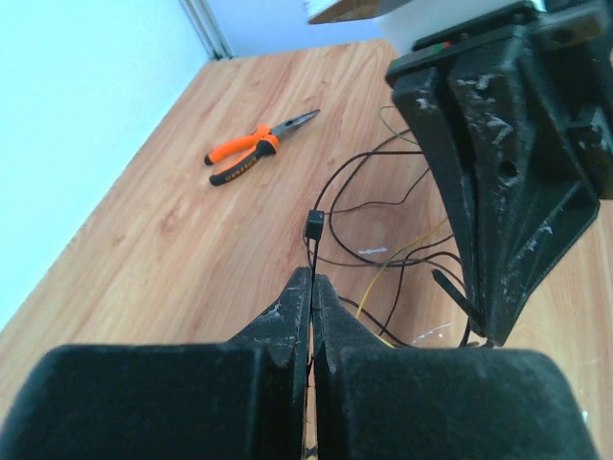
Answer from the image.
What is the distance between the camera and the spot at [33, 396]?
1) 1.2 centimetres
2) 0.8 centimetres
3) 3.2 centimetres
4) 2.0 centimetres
3
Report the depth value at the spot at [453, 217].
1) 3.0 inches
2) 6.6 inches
2
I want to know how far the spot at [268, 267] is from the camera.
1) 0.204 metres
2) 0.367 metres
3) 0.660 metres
2
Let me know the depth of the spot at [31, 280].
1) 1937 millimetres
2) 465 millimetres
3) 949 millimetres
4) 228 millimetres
2
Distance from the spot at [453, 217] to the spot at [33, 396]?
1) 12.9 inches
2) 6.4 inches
2
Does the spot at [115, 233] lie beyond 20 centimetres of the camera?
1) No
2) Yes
2
